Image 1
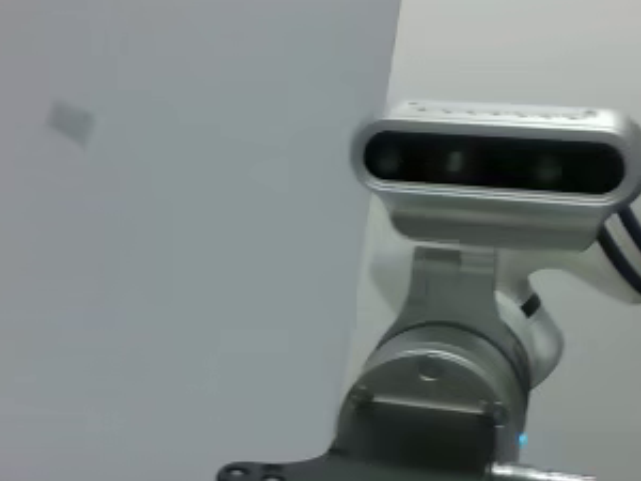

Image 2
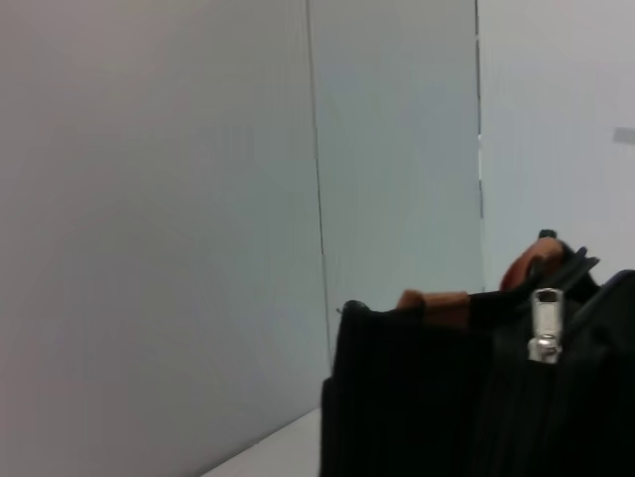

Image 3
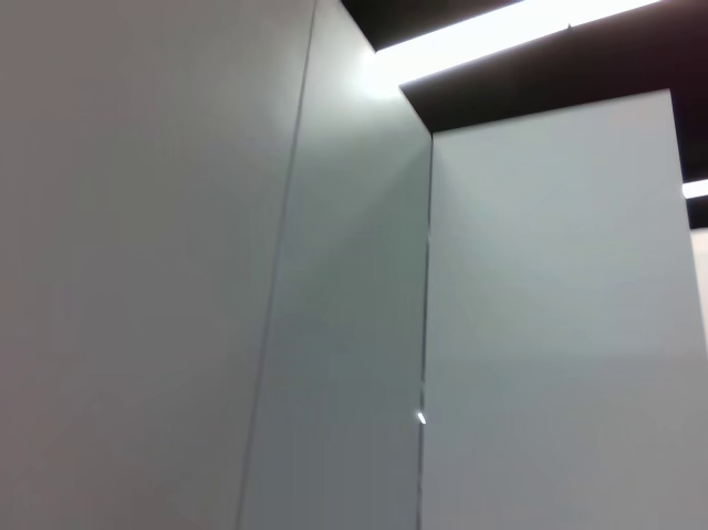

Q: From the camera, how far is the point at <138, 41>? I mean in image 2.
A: The camera is 43.5 cm from the point at <138, 41>.
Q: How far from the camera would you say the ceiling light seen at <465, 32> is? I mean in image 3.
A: Estimated at 104.7 cm.
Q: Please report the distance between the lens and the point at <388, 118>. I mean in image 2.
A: Looks like 70.8 cm.
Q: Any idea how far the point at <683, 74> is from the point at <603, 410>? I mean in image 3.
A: Close to 161.0 cm.
